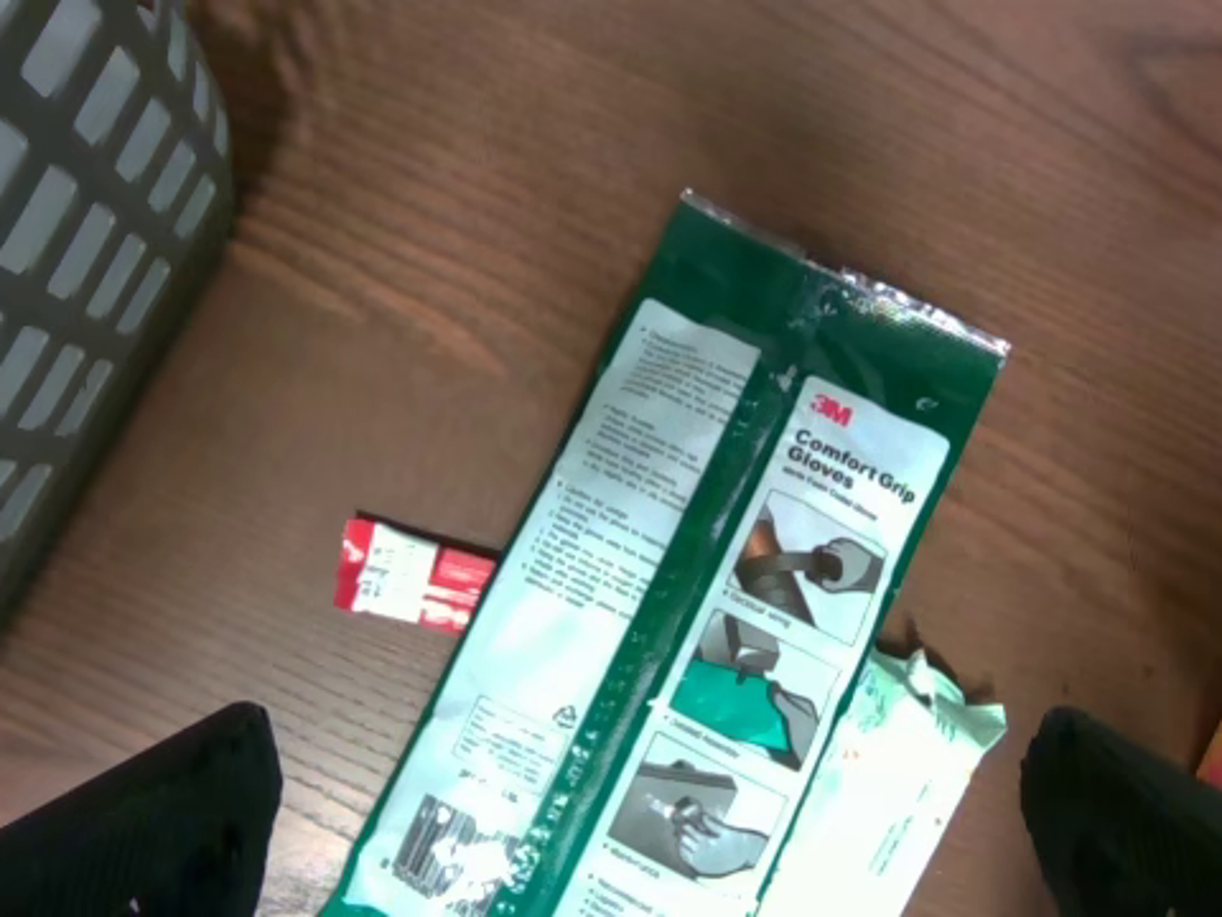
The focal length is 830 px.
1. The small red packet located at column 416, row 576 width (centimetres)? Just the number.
3.2
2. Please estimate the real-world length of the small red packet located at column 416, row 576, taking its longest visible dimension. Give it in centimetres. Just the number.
5.3
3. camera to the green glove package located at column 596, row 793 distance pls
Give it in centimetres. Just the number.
28.3
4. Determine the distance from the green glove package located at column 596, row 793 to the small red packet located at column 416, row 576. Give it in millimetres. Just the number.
100
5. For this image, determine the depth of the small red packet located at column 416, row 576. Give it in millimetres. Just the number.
304
